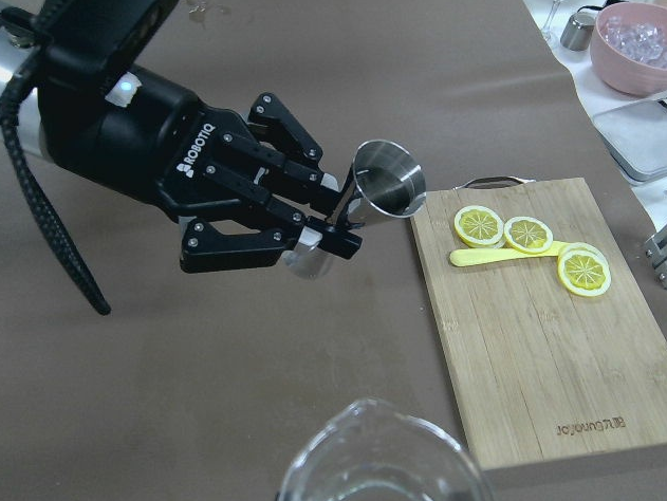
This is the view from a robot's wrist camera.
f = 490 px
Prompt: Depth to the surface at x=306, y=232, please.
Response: It's about 31.9cm away.

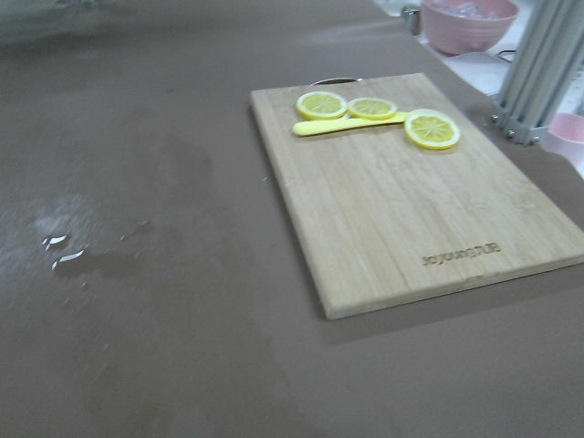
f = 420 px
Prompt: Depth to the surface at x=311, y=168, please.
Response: It's about 42.4cm away.

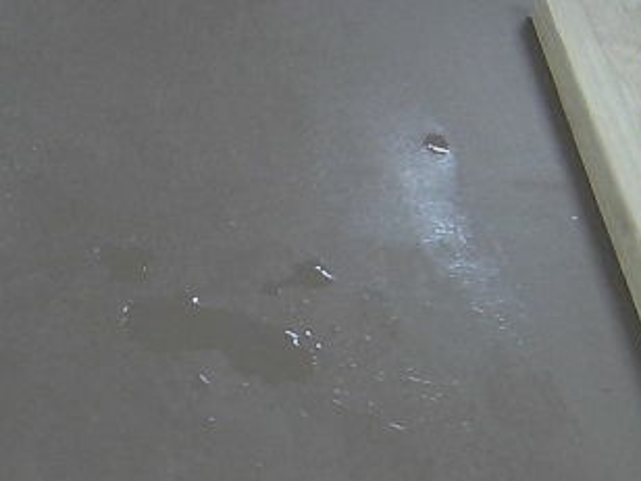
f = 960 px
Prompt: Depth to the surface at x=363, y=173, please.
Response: It's about 43.3cm away.

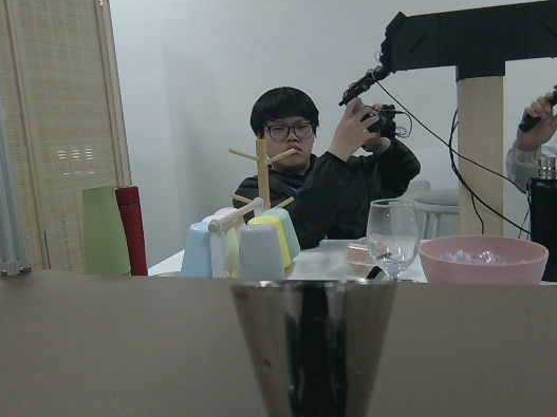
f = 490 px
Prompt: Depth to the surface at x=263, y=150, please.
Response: It's about 111.9cm away.

